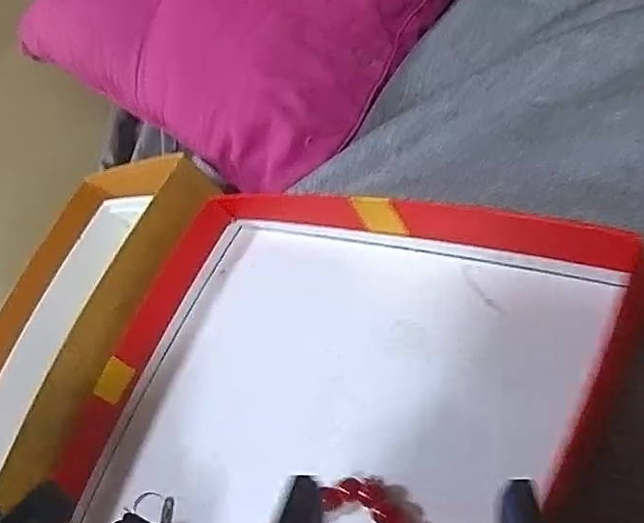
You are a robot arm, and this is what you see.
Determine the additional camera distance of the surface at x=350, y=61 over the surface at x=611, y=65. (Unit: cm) 10.4 cm.
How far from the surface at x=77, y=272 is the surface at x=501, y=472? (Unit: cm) 39.0 cm.
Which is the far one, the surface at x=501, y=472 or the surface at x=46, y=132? The surface at x=46, y=132.
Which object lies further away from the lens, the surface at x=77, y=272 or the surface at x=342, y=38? The surface at x=77, y=272.
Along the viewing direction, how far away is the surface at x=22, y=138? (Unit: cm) 53.6 cm.
